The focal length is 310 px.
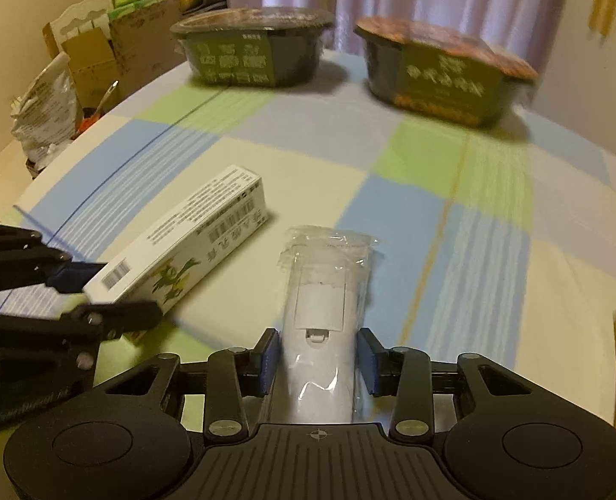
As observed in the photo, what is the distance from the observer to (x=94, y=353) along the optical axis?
0.11 m

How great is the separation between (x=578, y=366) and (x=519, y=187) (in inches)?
6.73

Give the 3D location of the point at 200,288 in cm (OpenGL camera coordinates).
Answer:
(-6.7, -2.4, -18.9)

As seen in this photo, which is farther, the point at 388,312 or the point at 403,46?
the point at 403,46

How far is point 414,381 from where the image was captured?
2.94 inches

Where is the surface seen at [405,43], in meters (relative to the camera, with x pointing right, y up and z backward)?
(0.089, 0.194, -0.242)

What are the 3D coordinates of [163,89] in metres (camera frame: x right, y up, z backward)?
(-0.201, 0.224, -0.369)

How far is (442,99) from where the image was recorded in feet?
0.93

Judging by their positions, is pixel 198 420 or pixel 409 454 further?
pixel 198 420

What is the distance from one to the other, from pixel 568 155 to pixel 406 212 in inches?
11.18

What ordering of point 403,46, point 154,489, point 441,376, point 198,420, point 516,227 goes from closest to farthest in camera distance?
point 154,489 → point 441,376 → point 198,420 → point 516,227 → point 403,46

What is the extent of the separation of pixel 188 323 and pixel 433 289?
15.0 centimetres

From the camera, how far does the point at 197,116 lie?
315 mm

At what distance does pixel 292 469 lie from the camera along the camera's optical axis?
46mm

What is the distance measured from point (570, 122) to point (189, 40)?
0.89 metres

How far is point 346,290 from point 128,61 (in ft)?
3.50

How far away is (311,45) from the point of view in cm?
30.9

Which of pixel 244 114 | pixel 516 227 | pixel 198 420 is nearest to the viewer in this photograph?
pixel 198 420

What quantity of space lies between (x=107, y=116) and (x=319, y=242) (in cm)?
36.9

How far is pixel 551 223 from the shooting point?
0.723 feet

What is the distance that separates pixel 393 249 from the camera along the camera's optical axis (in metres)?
0.20

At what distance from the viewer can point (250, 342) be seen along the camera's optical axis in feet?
0.55

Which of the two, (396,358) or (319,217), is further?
(319,217)
